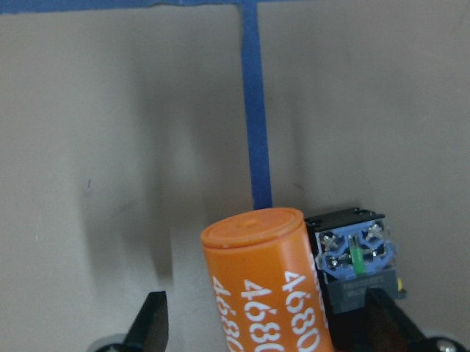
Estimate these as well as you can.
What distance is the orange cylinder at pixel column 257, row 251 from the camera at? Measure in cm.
12.8

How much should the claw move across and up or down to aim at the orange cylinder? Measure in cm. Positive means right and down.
[-0.5, -3.3]

